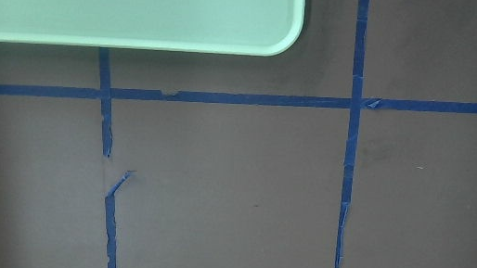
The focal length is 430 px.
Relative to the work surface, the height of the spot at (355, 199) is 0 mm.
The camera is 430 mm above the work surface.
